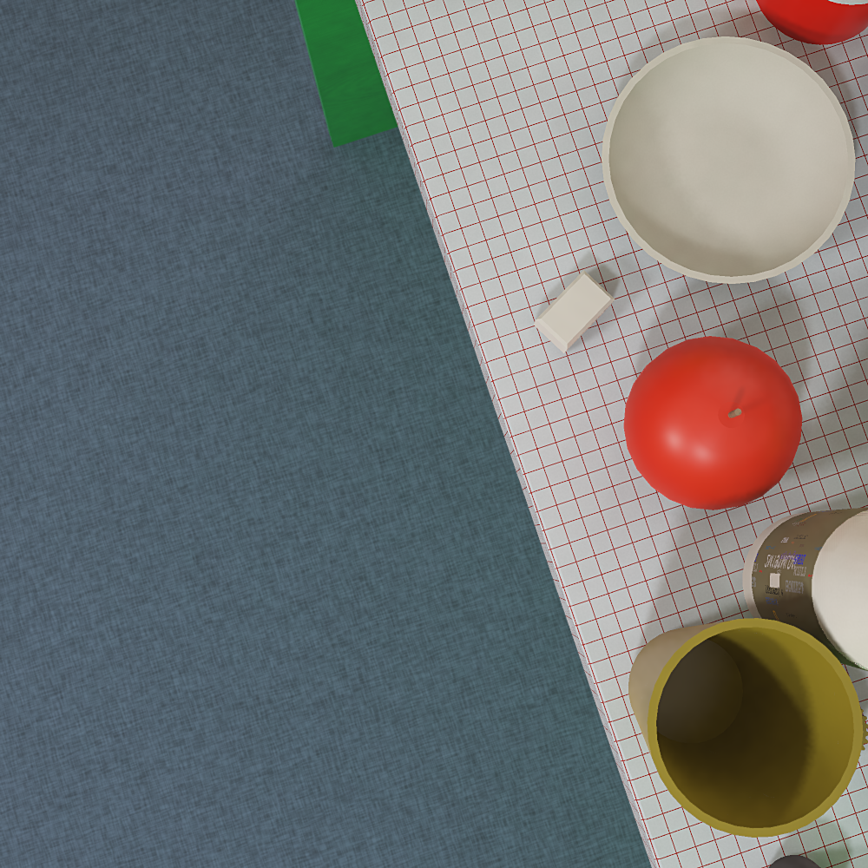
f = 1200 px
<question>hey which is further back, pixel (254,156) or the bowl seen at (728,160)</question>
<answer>Pixel (254,156).</answer>
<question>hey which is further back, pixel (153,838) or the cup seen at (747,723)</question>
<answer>Pixel (153,838).</answer>
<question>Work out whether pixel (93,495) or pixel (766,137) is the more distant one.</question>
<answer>Pixel (93,495).</answer>
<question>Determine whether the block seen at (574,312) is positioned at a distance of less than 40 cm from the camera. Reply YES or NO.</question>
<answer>NO.</answer>
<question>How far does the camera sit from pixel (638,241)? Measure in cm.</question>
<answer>Around 49.7 cm.</answer>
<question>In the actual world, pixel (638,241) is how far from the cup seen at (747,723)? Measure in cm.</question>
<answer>Around 20.2 cm.</answer>
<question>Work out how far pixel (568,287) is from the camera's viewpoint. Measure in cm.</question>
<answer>Around 50.5 cm.</answer>
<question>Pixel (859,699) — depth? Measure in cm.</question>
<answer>Around 50.4 cm.</answer>
